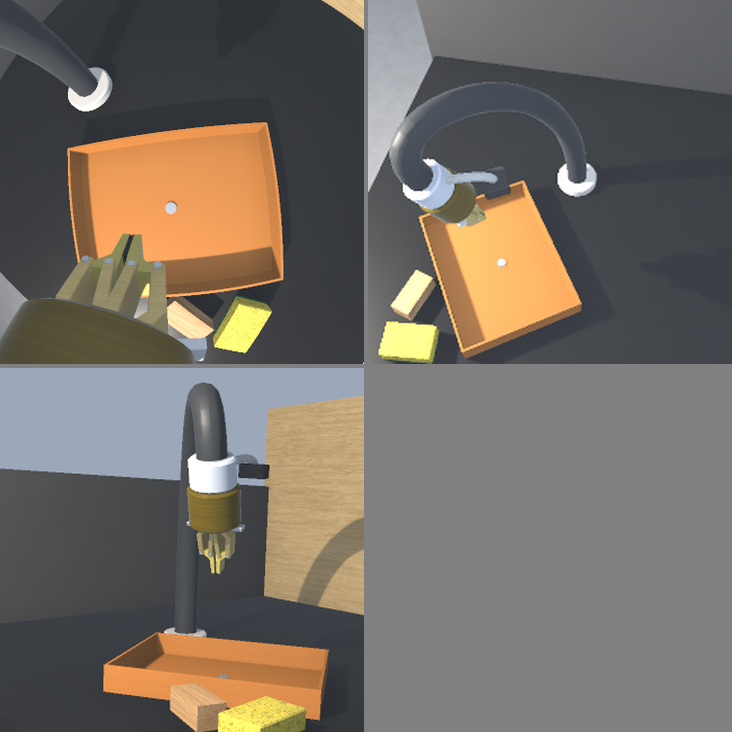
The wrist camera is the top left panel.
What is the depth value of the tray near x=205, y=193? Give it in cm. Estimated at 32.5 cm.
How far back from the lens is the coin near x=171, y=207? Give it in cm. Roughly 32.3 cm from the viewpoint.
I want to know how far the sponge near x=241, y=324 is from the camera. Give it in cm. Its depth is about 27.4 cm.
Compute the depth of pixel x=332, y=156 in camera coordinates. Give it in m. Approximately 0.322 m.
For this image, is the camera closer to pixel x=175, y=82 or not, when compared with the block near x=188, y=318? No
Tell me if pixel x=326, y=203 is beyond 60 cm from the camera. No
